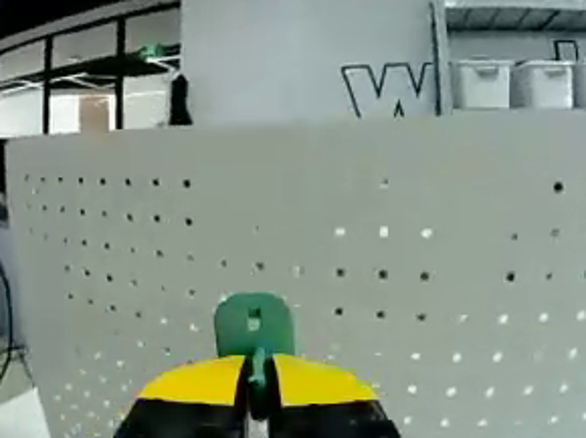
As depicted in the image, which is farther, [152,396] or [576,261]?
[576,261]

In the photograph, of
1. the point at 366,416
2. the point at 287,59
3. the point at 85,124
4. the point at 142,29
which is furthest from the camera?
the point at 85,124

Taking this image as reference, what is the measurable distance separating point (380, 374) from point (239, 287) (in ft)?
0.356

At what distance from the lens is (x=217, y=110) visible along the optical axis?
8.698 ft

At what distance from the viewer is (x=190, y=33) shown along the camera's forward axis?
2.616m

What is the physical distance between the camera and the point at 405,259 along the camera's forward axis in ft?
0.791

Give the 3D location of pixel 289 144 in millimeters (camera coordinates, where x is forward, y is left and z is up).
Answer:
(250, 2, 44)

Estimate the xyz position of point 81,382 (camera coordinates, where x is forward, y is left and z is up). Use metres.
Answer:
(0.353, 0.195, -0.164)

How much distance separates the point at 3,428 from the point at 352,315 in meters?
0.493

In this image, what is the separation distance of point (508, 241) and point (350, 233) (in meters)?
0.093

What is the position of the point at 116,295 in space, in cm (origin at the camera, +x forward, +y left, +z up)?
(31.6, 13.8, -6.5)

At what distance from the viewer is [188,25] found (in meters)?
2.614

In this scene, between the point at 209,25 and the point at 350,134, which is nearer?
the point at 350,134

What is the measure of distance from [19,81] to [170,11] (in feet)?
7.270

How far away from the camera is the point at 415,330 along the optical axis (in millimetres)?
246

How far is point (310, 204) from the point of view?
0.829 ft

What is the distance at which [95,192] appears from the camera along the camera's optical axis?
1.004 feet

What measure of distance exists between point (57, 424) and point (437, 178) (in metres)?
0.450

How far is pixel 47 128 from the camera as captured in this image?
4012 millimetres

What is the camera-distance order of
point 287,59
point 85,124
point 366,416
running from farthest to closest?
point 85,124
point 287,59
point 366,416

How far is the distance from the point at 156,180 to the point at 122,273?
0.082 metres

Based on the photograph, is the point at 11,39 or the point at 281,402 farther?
the point at 11,39

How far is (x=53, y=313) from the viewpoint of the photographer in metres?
0.350
